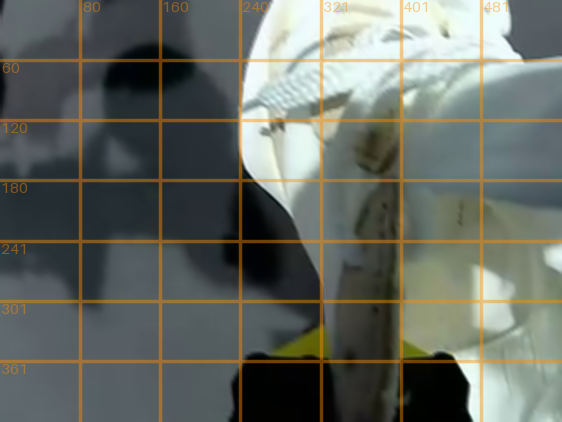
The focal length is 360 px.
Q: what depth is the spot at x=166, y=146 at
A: 9.1 inches
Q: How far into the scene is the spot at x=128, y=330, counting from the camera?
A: 9.4 inches
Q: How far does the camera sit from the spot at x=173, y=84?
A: 9.0 inches
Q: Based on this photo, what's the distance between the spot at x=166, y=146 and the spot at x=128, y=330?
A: 5.2 inches
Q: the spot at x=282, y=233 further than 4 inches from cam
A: yep
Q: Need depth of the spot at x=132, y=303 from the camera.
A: 9.4 inches
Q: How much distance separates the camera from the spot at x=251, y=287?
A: 8.7 inches
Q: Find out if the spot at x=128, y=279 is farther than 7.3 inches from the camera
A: yep
